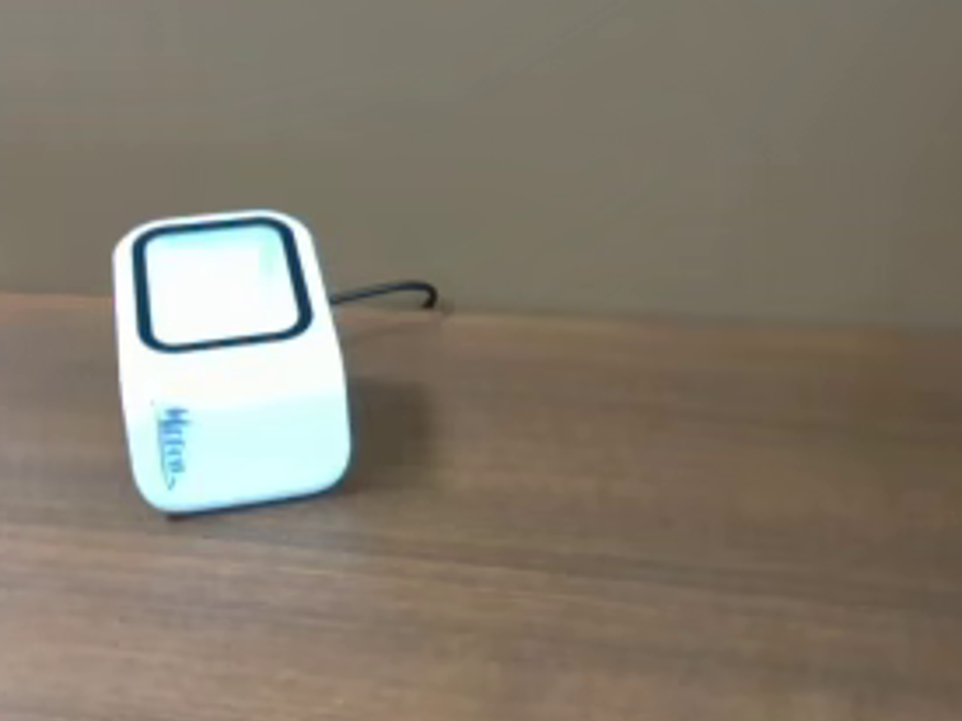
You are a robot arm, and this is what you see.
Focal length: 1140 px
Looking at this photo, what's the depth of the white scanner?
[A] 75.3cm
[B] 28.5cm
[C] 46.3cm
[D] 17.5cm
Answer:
[C]
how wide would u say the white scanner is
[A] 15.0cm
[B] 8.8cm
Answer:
[B]
